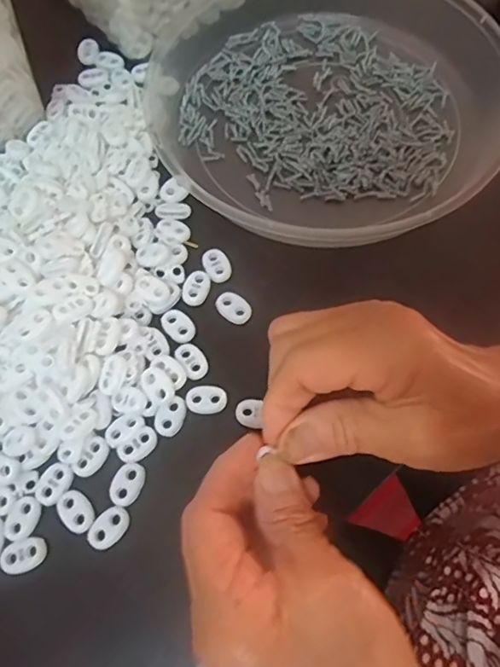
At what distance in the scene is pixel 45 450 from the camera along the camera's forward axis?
0.282m

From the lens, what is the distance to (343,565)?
19.8cm

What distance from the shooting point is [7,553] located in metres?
0.266

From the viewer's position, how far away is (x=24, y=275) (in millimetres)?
300

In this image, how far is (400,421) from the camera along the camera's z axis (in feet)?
0.658

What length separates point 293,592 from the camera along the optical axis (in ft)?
0.604

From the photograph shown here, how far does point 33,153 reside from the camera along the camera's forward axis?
0.351m

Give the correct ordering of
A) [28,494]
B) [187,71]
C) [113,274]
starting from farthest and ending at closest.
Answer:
[187,71] > [113,274] > [28,494]

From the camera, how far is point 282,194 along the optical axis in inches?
13.68

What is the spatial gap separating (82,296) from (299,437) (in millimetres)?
152

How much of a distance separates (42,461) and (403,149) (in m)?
0.295

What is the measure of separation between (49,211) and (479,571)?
327mm

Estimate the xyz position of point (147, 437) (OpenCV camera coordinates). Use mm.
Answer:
(-56, 57, 288)

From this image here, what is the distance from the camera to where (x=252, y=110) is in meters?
0.369

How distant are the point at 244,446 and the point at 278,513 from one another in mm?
31

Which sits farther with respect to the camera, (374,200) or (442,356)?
(374,200)

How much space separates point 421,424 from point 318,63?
11.89 inches

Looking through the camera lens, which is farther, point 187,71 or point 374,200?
point 187,71

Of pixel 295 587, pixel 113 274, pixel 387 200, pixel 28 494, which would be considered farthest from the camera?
pixel 387 200

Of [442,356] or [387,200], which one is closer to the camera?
[442,356]

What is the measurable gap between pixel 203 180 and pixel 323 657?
0.280 metres

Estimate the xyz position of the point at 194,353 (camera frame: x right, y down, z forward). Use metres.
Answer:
(-0.032, 0.012, 0.304)

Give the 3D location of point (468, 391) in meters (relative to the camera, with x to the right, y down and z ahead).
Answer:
(0.083, 0.022, 0.199)
